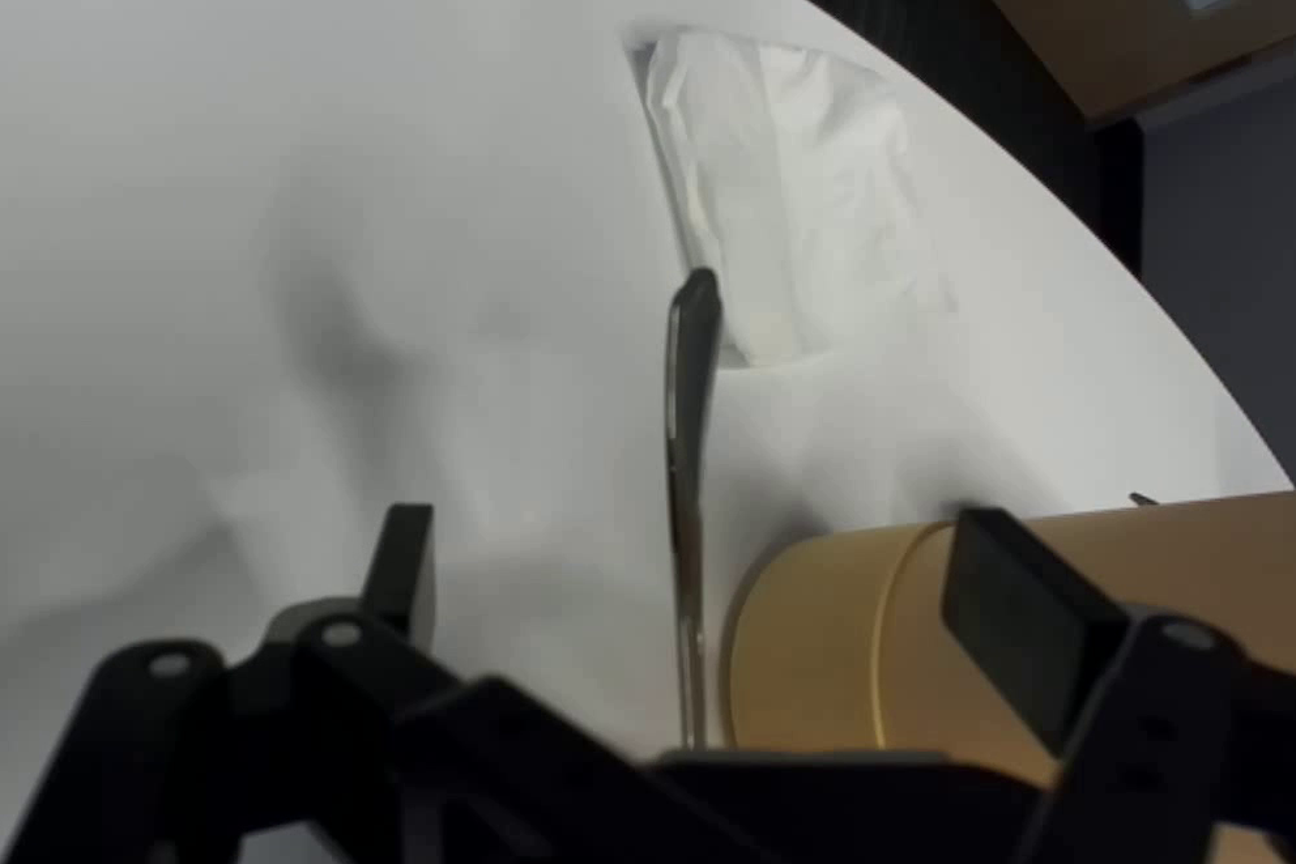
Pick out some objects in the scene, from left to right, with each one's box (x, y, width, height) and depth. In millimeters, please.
white napkin: [645, 30, 306, 336]; 311 mm
metal spoon: [664, 268, 58, 481]; 161 mm

